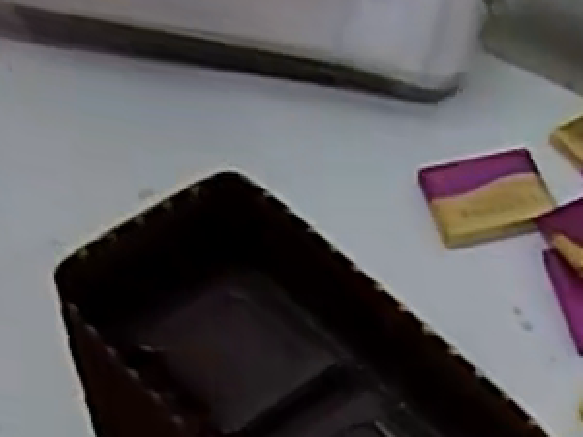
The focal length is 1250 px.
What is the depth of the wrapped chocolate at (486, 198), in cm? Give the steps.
Endpoints: (430, 212), (544, 179)
Actual size ≈ 3.9 cm
Apparent size = √((544 - 430)² + (212 - 179)²) = 119 px
Depth = focal length × actual size / apparent size = 1250 × 3.9 / 119 = 41.0 cm
